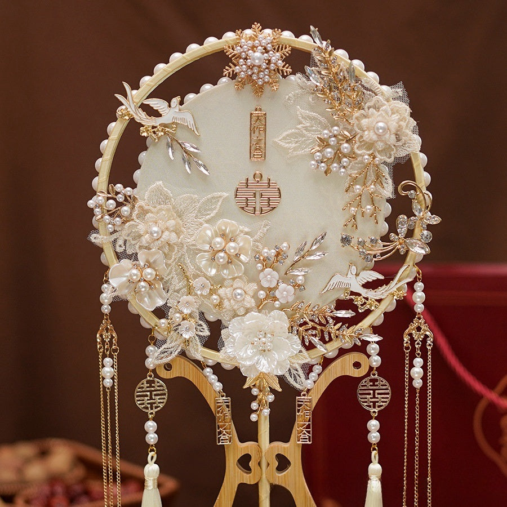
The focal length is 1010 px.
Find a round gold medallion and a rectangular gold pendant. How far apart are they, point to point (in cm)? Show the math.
Round gold medallion: at (374, 393), depth: about 71.3 cm
Rectangular gold pendant: at (258, 134), depth: about 69.6 cm
Gap in the image plane: about 19.9 cm
Depth gap = 71.3 - 69.6 = 1.7 cm
Distance = sqrt(gap in the image plane^2 + depth gap^2) = sqrt(19.9^2 + 1.7^2) = 20.0 cm
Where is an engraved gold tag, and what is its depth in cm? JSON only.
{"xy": [257, 195], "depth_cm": 69.9}
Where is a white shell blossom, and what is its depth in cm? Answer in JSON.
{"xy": [261, 343], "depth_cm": 68.8}
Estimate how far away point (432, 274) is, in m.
0.775
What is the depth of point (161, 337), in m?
0.708
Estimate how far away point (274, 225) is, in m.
0.701
